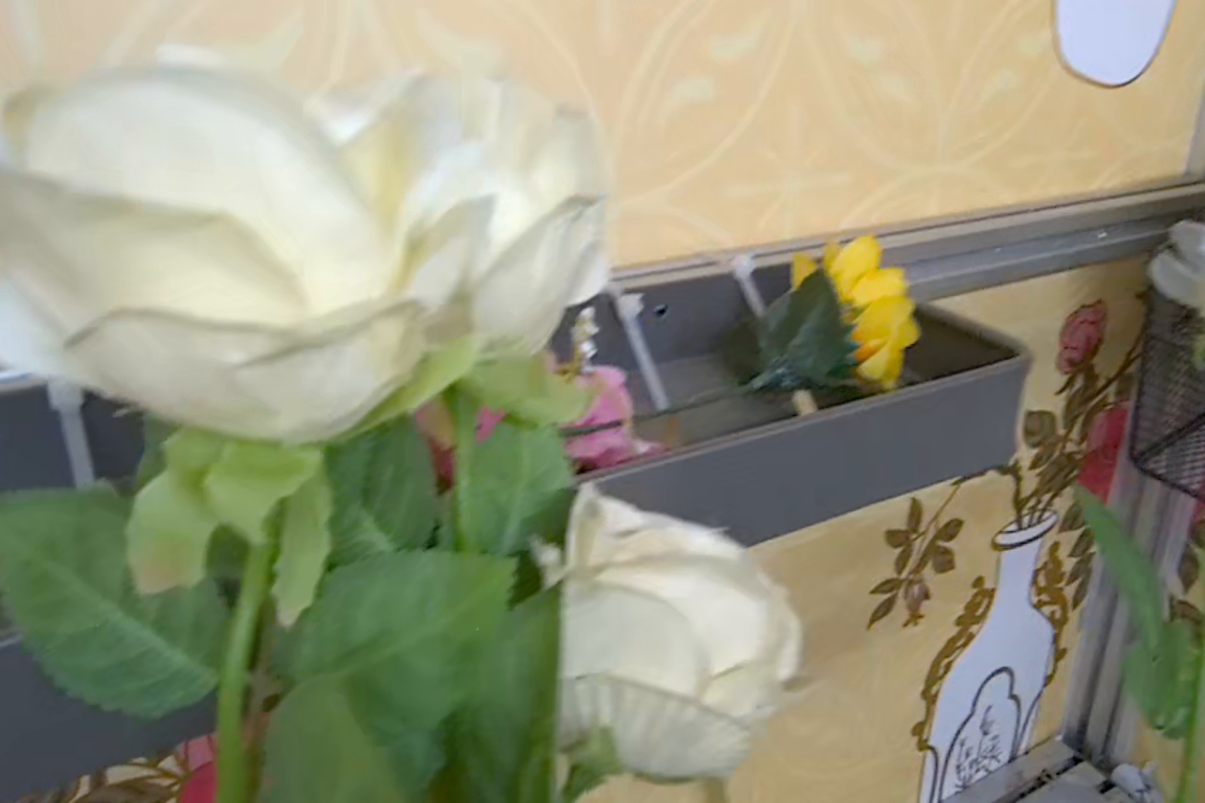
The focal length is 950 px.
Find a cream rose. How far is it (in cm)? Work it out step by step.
Position in the image: (677, 630)
Edges: (563, 600), (781, 702)
Apparent size = sqrt((781 - 563)**2 + (702 - 600)**2) = 241 px
Physical size ~ 5.5 cm
Depth = focal length * physical size / apparent size = 950 * 5.5 / 241 = 21.7 cm
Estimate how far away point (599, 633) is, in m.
0.198
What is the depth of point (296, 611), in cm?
18.2
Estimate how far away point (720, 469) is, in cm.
26.1
